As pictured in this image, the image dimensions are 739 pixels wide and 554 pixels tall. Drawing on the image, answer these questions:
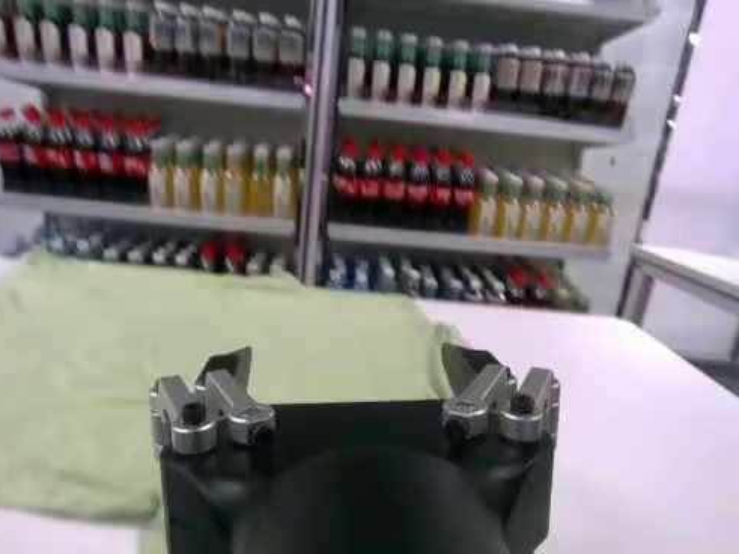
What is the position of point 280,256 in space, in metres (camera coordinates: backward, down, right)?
(-1.663, -0.067, -0.297)

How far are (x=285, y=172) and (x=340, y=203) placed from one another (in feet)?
0.615

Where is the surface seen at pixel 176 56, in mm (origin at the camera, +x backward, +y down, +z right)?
(-1398, -622, -545)

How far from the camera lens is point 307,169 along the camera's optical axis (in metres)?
1.351

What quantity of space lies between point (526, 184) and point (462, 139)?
0.351 m

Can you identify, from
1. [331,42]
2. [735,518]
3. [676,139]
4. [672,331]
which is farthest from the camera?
[672,331]

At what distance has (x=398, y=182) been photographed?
1.496 m

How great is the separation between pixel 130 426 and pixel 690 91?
95.97 inches

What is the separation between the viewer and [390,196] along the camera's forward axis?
59.19 inches

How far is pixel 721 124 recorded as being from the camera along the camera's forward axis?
2123mm

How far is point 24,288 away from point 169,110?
128.5 cm

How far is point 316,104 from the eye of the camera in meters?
1.318

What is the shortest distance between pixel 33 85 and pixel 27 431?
5.534 ft

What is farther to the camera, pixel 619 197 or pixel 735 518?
pixel 619 197

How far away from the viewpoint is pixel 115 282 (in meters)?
0.630

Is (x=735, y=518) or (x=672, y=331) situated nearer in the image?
(x=735, y=518)

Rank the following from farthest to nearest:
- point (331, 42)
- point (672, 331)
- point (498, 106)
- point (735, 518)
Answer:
point (672, 331), point (498, 106), point (331, 42), point (735, 518)

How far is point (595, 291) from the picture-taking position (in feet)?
5.714

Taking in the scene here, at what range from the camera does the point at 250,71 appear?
1435 mm

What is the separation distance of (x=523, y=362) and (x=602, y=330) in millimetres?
198

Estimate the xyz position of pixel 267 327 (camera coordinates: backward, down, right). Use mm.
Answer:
(-564, 57, -116)

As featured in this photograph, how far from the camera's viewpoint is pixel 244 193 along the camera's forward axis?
1483mm
